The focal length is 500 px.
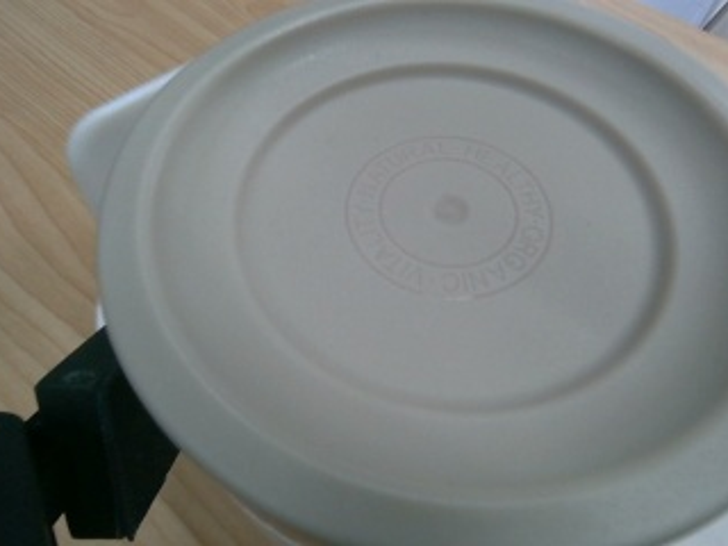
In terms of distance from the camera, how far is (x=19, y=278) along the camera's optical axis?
0.190 meters

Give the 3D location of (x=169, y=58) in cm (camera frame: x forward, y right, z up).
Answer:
(27.1, -10.6, 11.7)

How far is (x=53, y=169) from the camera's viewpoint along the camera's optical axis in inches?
8.74

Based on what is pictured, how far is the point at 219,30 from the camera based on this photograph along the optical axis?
0.943ft

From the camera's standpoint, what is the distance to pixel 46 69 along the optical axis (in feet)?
0.856

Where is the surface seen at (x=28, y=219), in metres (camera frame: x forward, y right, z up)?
(0.206, -0.138, 0.022)

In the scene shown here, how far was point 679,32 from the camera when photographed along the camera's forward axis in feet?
1.075

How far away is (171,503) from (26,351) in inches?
3.04

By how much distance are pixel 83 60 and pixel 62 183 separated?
0.091 metres

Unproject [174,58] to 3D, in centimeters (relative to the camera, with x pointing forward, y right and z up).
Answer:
(27.1, -10.4, 11.7)

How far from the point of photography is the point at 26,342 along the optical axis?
176mm

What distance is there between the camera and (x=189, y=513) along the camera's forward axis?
0.148m

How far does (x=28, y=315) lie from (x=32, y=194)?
0.061 metres

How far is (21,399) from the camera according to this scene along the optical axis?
0.165 meters

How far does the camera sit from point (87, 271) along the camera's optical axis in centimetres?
19.4

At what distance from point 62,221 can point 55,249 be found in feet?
0.046
